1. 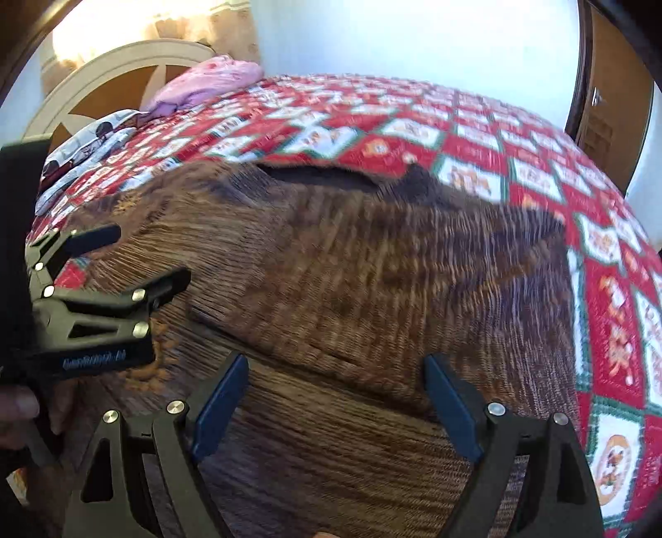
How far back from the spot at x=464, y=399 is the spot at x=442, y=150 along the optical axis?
7.8 inches

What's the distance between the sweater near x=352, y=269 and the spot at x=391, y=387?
2.8 inches

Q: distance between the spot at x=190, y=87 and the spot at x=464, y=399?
53.0 inches

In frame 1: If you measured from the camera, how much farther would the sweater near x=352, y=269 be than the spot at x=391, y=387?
1.6 inches

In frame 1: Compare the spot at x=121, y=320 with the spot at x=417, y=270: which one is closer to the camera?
the spot at x=121, y=320

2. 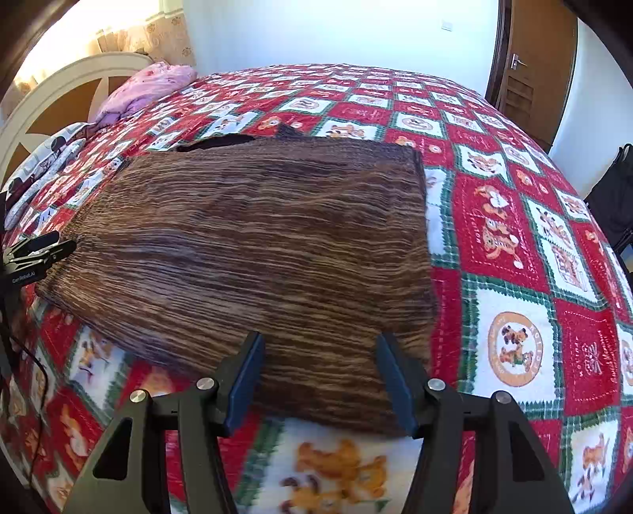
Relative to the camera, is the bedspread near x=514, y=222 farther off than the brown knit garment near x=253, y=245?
yes

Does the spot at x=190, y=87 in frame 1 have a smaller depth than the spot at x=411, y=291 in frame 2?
no

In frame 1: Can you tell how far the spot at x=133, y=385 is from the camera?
4.3 inches

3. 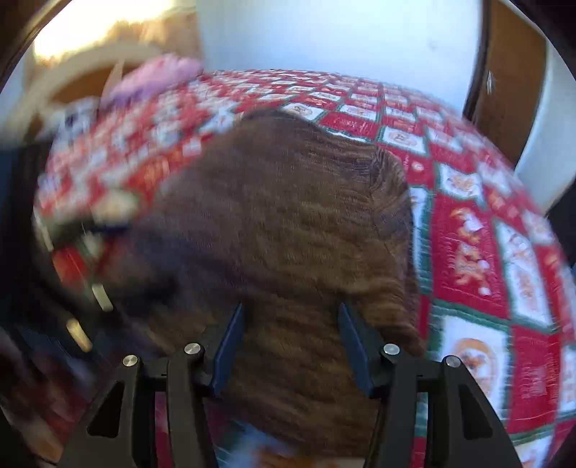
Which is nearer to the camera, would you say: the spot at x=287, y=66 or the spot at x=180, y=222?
the spot at x=180, y=222

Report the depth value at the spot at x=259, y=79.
27.3 inches

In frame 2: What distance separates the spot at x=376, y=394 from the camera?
4.0 inches

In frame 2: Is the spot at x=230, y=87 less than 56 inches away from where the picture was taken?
yes

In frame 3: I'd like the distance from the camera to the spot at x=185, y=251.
5.0 inches

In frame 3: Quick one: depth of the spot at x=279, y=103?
15.5 inches

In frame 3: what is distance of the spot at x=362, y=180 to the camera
6.8 inches

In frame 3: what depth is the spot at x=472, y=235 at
7.0 inches

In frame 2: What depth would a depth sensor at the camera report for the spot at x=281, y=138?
8.9 inches

